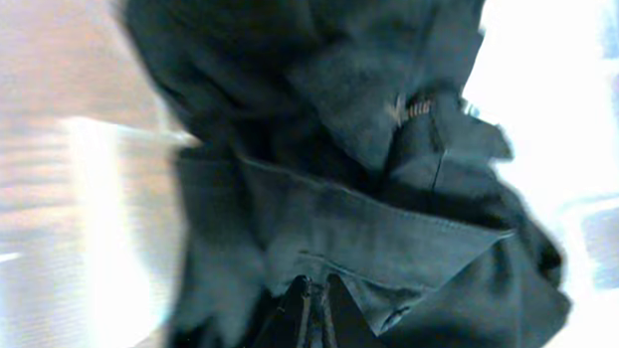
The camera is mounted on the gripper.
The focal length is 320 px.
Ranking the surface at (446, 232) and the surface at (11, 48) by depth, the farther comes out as the surface at (11, 48).
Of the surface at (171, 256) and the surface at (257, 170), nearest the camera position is the surface at (257, 170).
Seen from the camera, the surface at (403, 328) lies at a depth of 16.8 centimetres.
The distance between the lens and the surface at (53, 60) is 21.5 centimetres.
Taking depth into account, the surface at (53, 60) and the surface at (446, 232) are 26.4 centimetres apart.
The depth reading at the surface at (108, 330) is 20.9 centimetres.
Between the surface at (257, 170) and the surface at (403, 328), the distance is 11.3 centimetres.
